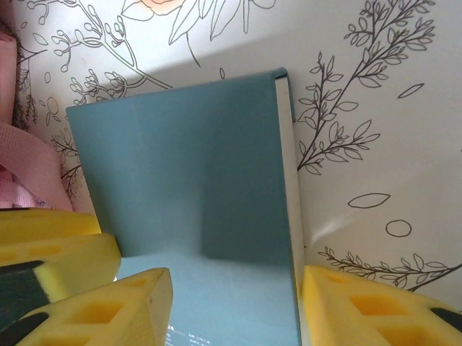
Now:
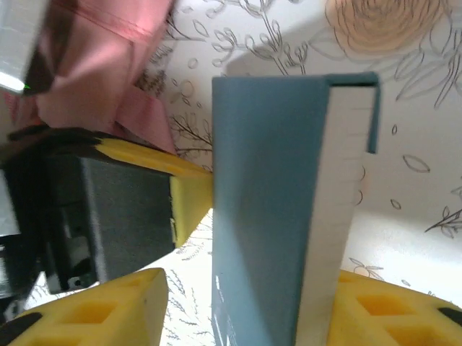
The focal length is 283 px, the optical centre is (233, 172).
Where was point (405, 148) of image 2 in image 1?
hidden
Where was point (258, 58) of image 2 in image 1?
[91, 48]
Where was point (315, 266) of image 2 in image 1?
moved
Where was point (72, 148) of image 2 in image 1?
out of view
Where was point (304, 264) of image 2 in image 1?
moved
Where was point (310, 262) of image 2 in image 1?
moved
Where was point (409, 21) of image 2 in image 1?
out of view
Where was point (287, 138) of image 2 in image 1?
moved
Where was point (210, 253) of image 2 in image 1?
hidden
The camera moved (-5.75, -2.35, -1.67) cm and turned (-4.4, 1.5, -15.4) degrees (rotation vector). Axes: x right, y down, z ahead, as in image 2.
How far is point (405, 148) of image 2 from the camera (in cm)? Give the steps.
Match in image 1: hidden, so can't triangulate
Depth ≈ 10.5 cm
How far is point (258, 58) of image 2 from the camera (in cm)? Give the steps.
Match in image 1: (91, 48)
Lens distortion: small
With the camera's turn undone = (91, 48) rotated by (4.4, -1.5, 15.4) degrees = (119, -17)
Parallax in x = 119 - 258 = -139 px
Pixels from centre = 119 - 233 = -114 px
Depth = (focal length × move right - pixels from centre × move ahead) / parallax = (283 × (-5.75) - (-114) × (-1.67)) / (-139) = (-1627.25 - 190.38) / (-139) = -1817.63 / (-139) = 13.1 cm
